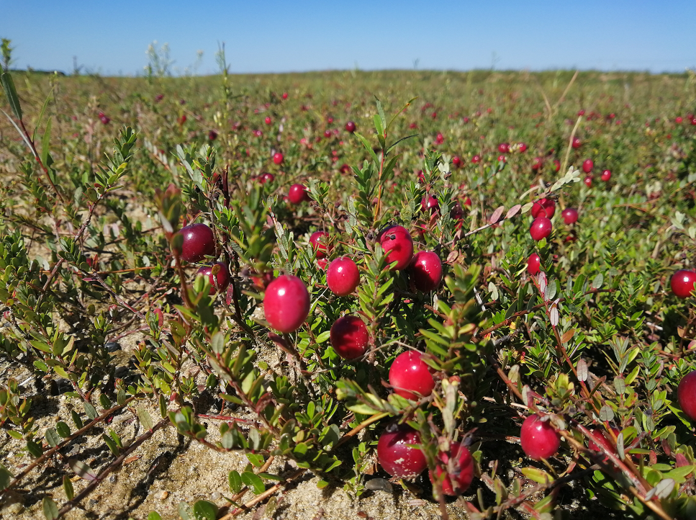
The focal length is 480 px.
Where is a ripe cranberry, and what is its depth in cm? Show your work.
Position in the image: (401, 451)
Edge pixels: (389, 425), (412, 477)
Size in the image = sqrt((412 - 389)^2 + (477 - 425)^2) = 57 px
Physical size: about 2.0 cm
Distance from the camera = focal length * physical size / size in the image = 480 * 2.0 / 57 = 16.8 cm
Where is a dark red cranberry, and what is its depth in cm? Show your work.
Position in the image: (286, 303)
Edge pixels: (285, 332), (288, 274)
Size in the image = sqrt((288 - 285)^2 + (332 - 274)^2) = 58 px
Physical size: about 1.7 cm
Distance from the camera = focal length * physical size / size in the image = 480 * 1.7 / 58 = 14.1 cm
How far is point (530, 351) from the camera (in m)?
0.21
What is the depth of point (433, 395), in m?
0.16
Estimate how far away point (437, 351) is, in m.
0.15
